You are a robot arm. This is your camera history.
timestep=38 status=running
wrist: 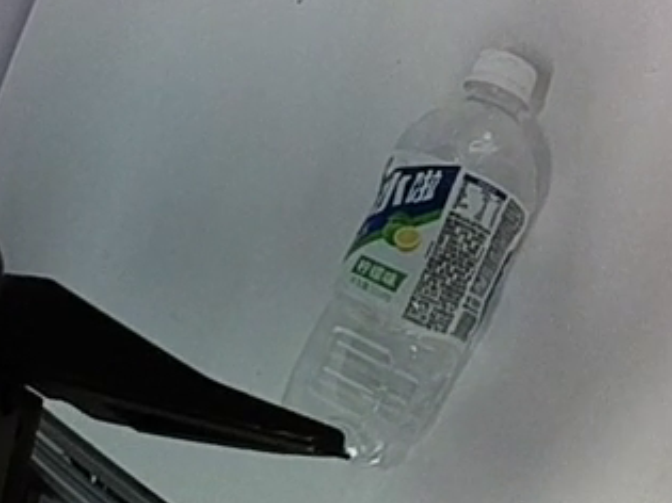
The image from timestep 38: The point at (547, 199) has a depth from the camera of 347 millimeters.
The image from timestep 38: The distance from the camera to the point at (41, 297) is 150 millimeters.
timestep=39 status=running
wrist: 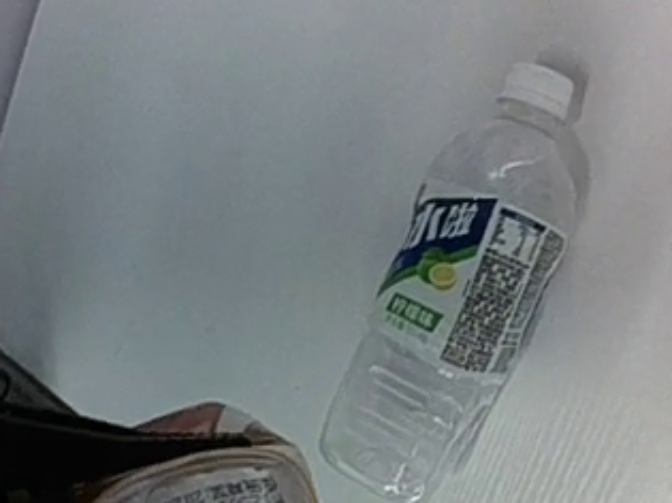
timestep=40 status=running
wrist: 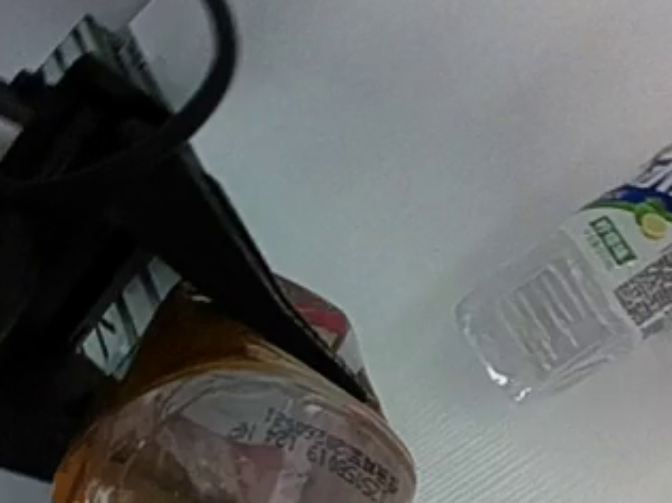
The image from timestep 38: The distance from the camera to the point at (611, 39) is 344 millimeters.
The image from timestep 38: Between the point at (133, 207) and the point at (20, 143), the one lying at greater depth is the point at (20, 143).
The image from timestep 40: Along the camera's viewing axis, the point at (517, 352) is 310 millimeters out.
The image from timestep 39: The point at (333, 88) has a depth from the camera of 421 millimeters.
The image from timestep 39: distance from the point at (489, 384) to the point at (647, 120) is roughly 141 millimeters
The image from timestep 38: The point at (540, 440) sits 324 millimeters from the camera.
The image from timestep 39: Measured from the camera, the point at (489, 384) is 303 millimeters away.
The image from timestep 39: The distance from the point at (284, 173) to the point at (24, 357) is 306 millimeters.
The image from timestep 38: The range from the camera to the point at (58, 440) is 496 millimeters.
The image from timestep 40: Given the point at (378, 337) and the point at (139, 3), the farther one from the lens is the point at (139, 3).
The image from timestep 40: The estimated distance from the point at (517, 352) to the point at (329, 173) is 213 millimeters.
